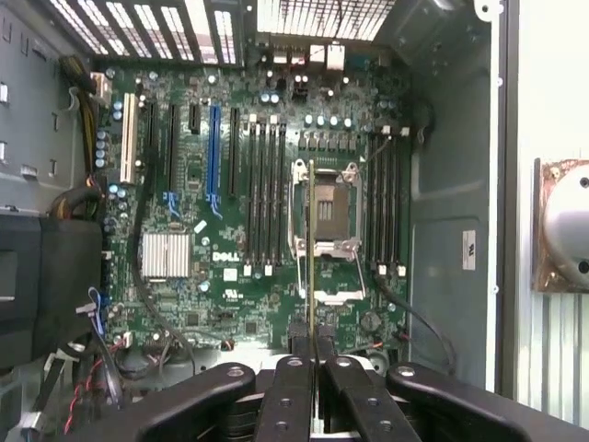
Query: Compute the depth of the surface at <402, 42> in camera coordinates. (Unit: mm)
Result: 319 mm from the camera.
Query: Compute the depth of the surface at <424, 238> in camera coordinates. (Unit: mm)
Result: 356 mm from the camera.
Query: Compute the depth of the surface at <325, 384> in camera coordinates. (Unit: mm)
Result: 109 mm from the camera.
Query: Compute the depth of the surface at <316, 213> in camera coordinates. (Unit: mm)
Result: 376 mm from the camera.
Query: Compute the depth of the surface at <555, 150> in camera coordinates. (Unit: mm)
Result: 430 mm from the camera.
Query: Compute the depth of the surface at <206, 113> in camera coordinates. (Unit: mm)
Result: 369 mm from the camera.
